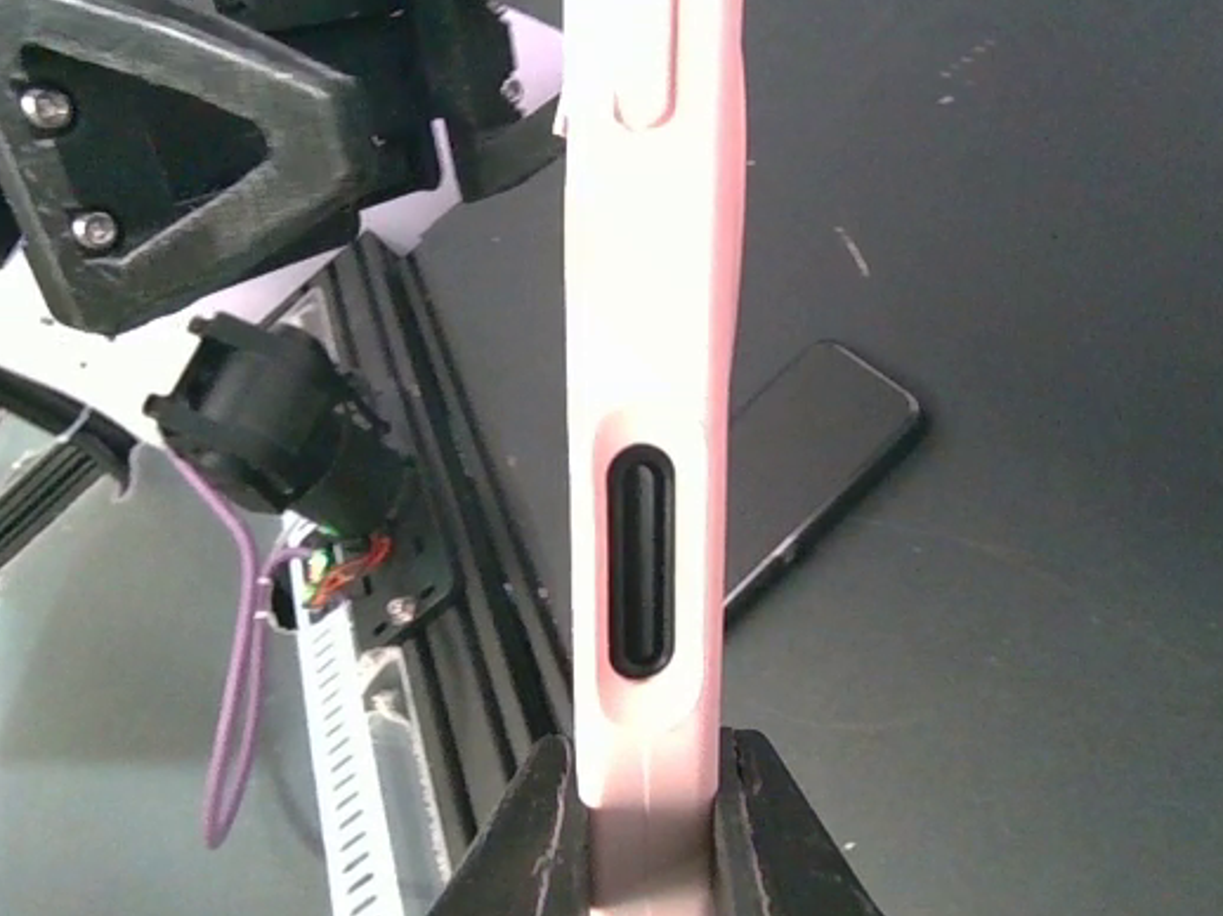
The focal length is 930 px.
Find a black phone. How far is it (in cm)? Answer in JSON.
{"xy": [829, 423], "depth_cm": 41.0}
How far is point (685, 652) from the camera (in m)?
0.070
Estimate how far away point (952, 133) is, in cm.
47.4
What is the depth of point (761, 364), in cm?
46.6
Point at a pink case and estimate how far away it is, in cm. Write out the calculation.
Pixel: (657, 145)
Edges: (570, 455), (726, 455)
Apparent span = 726 - 570 = 156 px
Actual span ≈ 1.1 cm
Depth = focal length · actual span / apparent span = 930 · 1.1 / 156 = 6.6 cm
